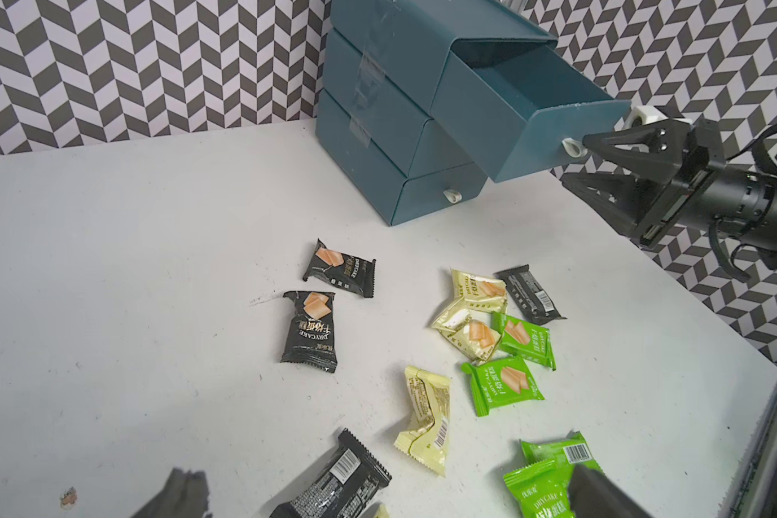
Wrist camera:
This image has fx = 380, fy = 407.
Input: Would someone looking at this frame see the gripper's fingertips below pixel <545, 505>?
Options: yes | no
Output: no
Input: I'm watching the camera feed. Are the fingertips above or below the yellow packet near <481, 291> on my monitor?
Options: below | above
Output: below
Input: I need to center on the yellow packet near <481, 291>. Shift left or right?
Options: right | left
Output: right
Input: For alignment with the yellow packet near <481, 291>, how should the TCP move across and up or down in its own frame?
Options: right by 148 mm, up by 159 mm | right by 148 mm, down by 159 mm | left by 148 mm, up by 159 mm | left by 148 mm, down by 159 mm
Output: right by 148 mm, down by 159 mm
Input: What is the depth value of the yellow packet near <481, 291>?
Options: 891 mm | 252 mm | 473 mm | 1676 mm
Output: 473 mm
